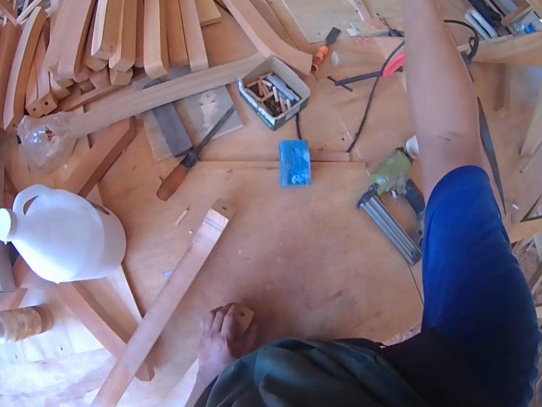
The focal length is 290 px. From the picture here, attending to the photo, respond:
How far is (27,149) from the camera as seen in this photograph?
1.605 feet

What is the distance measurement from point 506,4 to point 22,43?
1.958 m

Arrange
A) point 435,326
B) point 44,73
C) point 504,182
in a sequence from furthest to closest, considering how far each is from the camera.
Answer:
point 504,182, point 44,73, point 435,326

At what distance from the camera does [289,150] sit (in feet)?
1.873

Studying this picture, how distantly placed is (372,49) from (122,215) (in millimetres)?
756

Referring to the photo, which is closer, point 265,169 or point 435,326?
point 435,326

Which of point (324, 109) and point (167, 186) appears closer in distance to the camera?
point (167, 186)

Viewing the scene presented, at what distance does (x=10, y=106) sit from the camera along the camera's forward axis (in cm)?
47.6

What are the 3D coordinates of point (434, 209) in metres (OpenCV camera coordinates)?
(0.172, 0.010, 0.276)

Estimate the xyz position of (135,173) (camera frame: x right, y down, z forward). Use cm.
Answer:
(-29.2, -5.9, 58.4)

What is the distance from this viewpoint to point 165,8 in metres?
0.573

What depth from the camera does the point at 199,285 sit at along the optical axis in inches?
23.02

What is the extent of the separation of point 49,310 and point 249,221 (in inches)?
19.34

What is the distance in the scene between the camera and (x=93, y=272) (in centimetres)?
41.0

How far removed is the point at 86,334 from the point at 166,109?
20.60 inches

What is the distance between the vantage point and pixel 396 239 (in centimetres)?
59.3

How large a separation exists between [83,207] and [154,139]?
247mm

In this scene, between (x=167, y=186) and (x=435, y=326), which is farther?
(x=167, y=186)

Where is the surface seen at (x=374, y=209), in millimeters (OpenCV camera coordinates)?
(219, 16, 598)

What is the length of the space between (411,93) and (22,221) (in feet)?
1.738

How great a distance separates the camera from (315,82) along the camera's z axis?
666 millimetres

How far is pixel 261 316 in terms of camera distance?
1.854 feet

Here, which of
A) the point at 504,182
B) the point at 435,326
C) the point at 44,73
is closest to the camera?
the point at 435,326
